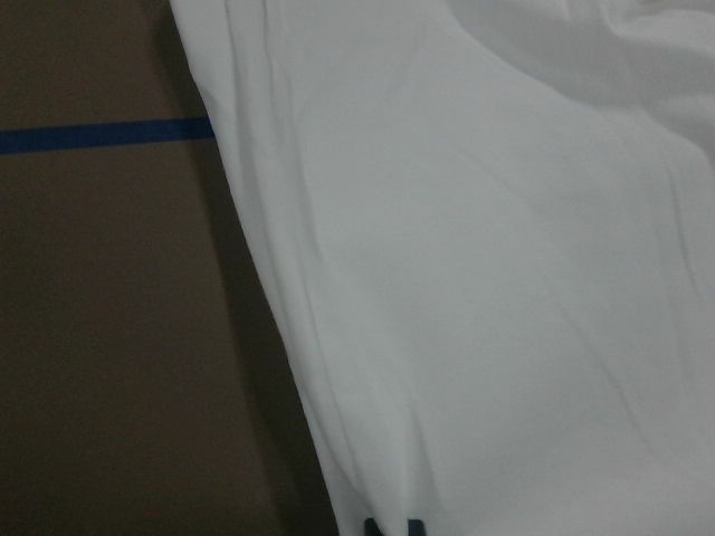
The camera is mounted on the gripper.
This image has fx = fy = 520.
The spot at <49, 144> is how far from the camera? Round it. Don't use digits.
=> nineteen centimetres
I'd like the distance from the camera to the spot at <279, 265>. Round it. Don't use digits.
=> eighteen centimetres
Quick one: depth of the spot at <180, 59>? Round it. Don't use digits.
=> twenty-two centimetres
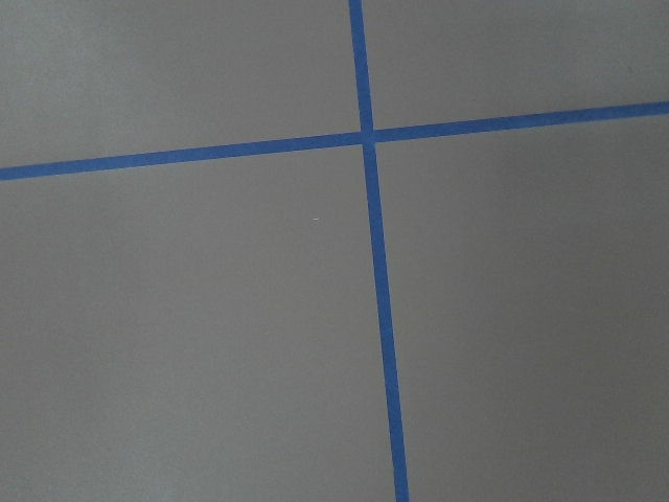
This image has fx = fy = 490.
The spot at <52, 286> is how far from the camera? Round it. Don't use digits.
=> thirty-eight centimetres
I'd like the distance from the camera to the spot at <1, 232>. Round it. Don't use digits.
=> thirty-eight centimetres
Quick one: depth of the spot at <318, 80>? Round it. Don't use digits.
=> thirty-eight centimetres
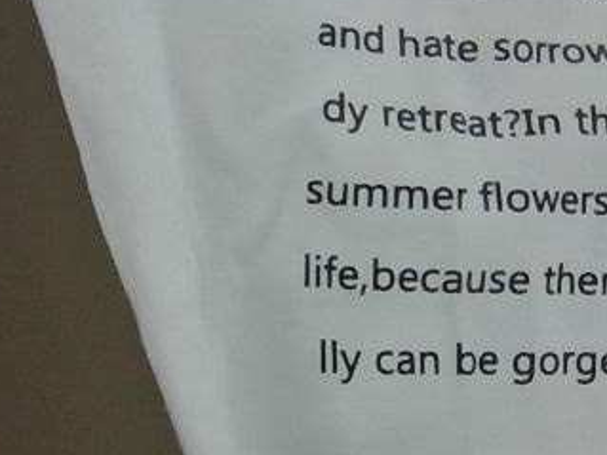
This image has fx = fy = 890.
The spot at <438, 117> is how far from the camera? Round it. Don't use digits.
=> twenty-four centimetres
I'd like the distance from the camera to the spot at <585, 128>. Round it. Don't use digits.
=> twenty-five centimetres
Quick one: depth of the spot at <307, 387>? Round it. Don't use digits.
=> twenty-two centimetres
